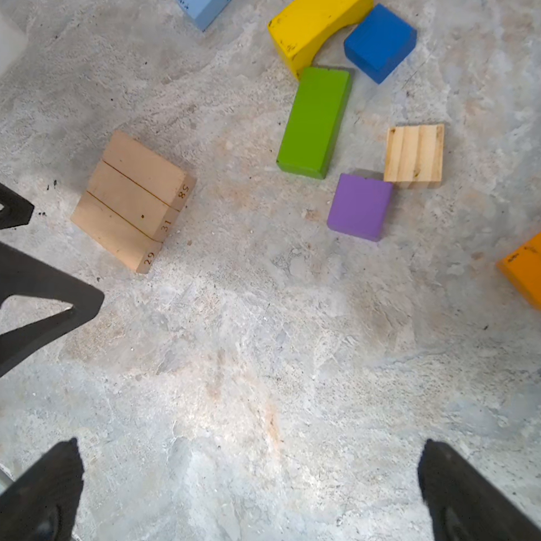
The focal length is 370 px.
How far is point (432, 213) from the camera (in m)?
0.211
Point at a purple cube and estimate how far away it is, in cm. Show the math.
Position in the image: (361, 195)
Endpoints: (334, 200), (386, 213)
Apparent span = √((386 - 334)² + (213 - 200)²) = 54 px
Physical span ≈ 2.9 cm
Depth = focal length × physical span / apparent span = 370 × 2.9 / 54 = 19.9 cm
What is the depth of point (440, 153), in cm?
20.0
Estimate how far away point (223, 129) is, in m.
0.267
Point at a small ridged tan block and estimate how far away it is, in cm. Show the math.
Position in the image: (413, 143)
Endpoints: (413, 186), (415, 125)
Apparent span = √((415 - 413)² + (186 - 125)²) = 61 px
Physical span ≈ 3.2 cm
Depth = focal length × physical span / apparent span = 370 × 3.2 / 61 = 19.4 cm
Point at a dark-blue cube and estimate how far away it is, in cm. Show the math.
Position in the image: (379, 43)
Endpoints: (359, 24), (400, 61)
Apparent span = √((400 - 359)² + (61 - 24)²) = 55 px
Physical span ≈ 3.3 cm
Depth = focal length × physical span / apparent span = 370 × 3.3 / 55 = 22.2 cm
